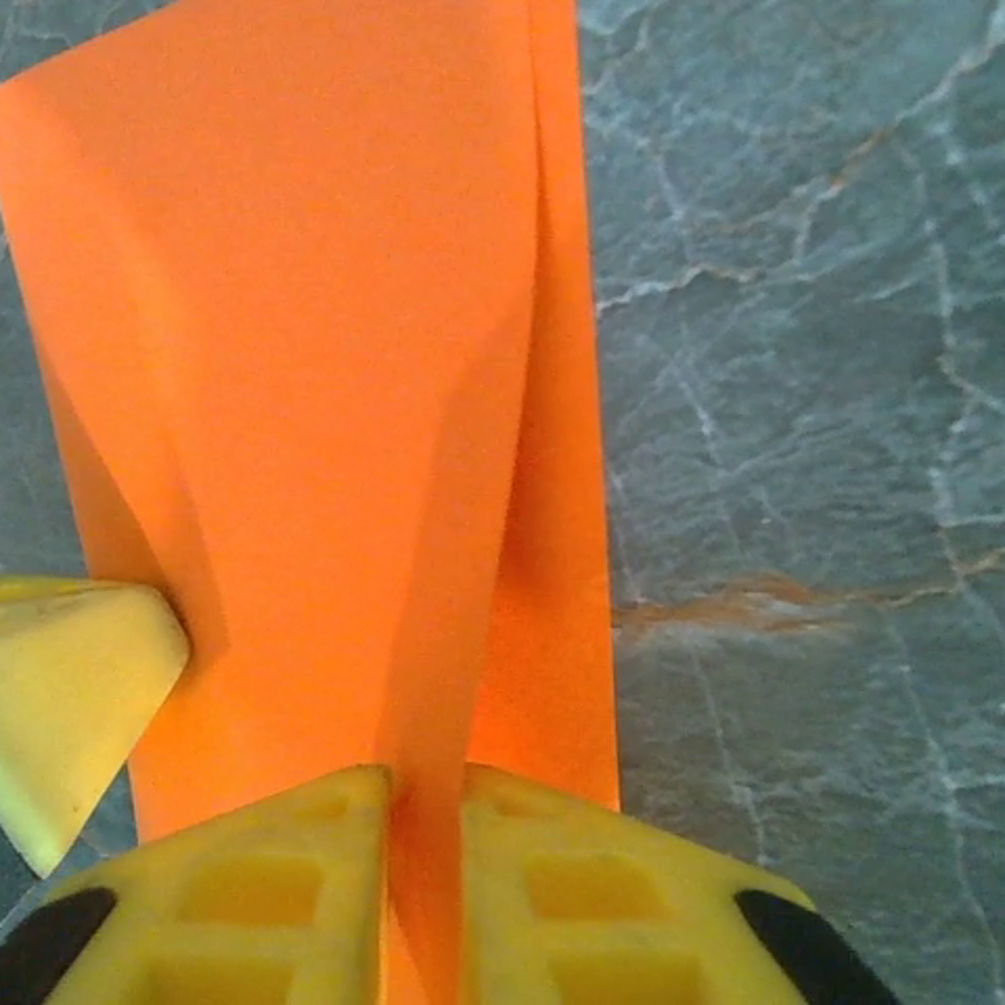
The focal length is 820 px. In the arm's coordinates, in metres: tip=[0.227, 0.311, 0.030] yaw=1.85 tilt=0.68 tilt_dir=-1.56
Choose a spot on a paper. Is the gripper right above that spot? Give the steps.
Paper: pixel (308, 359)
Going straight down, the gripper lands at: (469, 766)
Gap right in the picture ≈ -0.026 m
Gap up in the picture ≈ 0.047 m
Picture right, in the arm's axes = (cos(yaw), sin(yaw)) = (cos(1.85), sin(1.85)) = (-0.276, 0.961)
Picture up, in the arm's axes = (-sin(yaw), cos(yaw)) = (-0.961, -0.276)
Move = gap right × picture right + gap up × picture up = -0.026 × (-0.276, 0.961) + 0.047 × (-0.961, -0.276) = (-0.038, -0.038) m
Target = tip + move = (0.227, 0.311) + (-0.038, -0.038) = (0.189, 0.273) m
Distance to move = √((-0.038)² + (-0.038)²) = 0.054 m
Lined up (within 0.02 m)? 0.054 ≥ 0.02, so no
